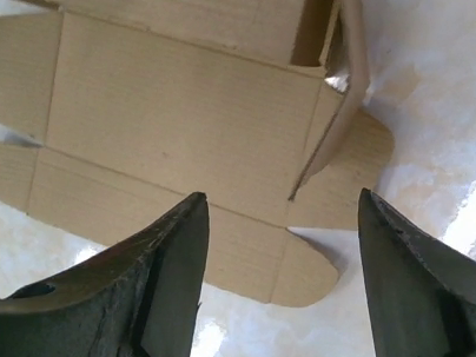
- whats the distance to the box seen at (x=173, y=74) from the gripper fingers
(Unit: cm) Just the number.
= 15.5
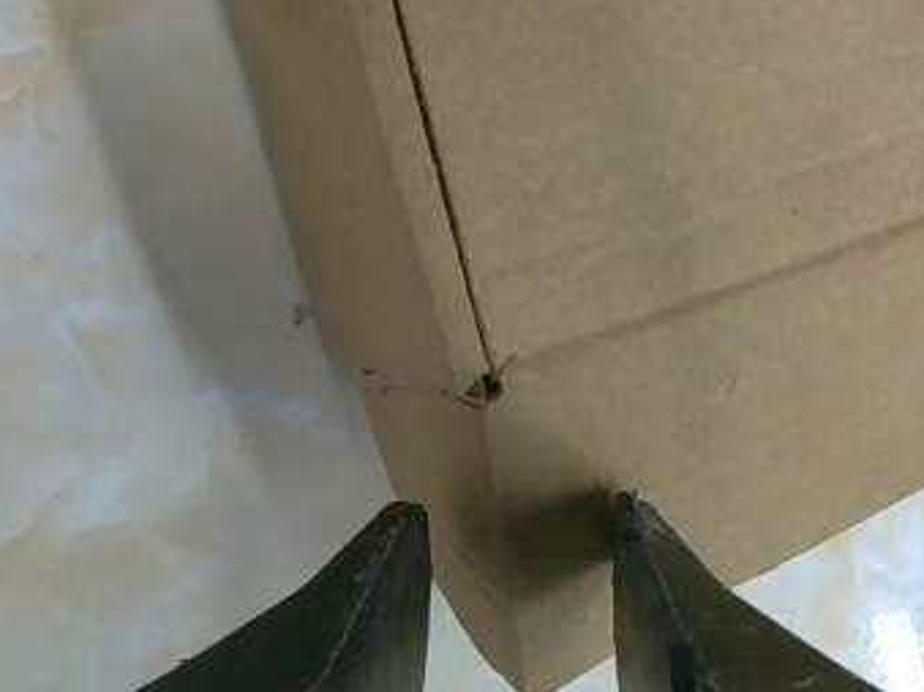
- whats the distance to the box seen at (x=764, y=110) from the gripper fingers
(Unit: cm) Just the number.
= 6.7
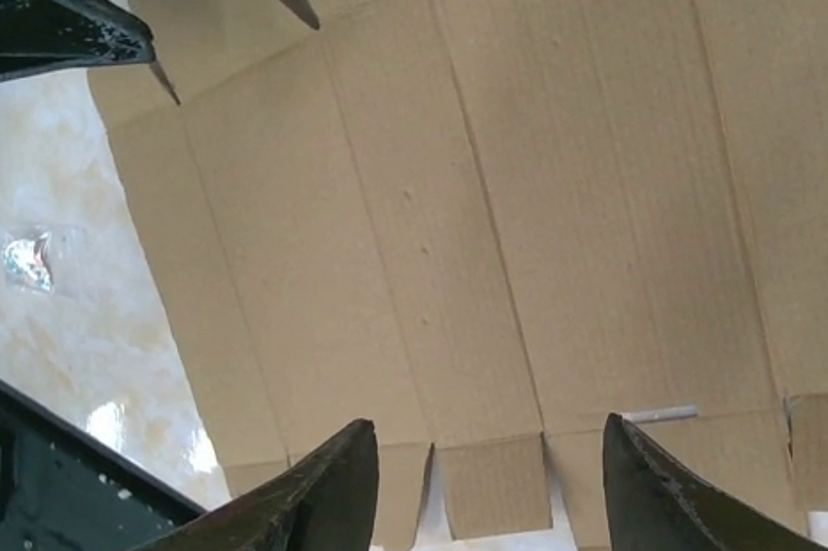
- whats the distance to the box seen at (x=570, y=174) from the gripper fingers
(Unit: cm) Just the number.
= 13.2
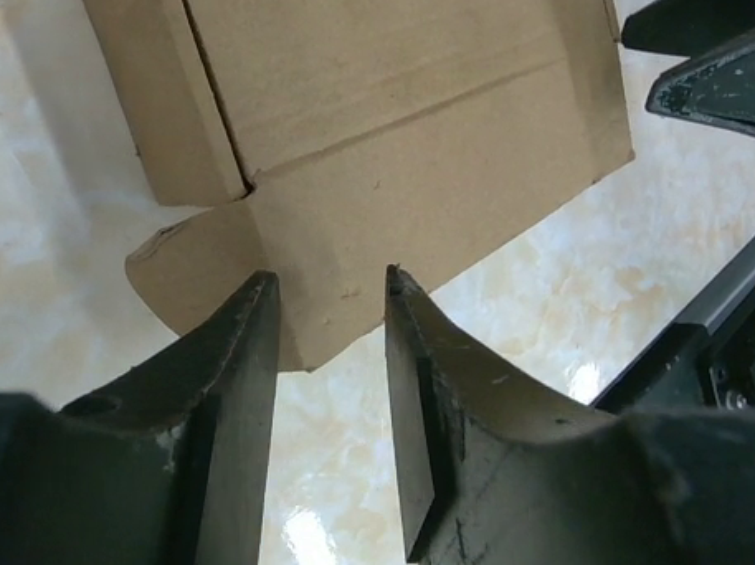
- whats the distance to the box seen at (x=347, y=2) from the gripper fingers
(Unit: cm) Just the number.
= 7.8
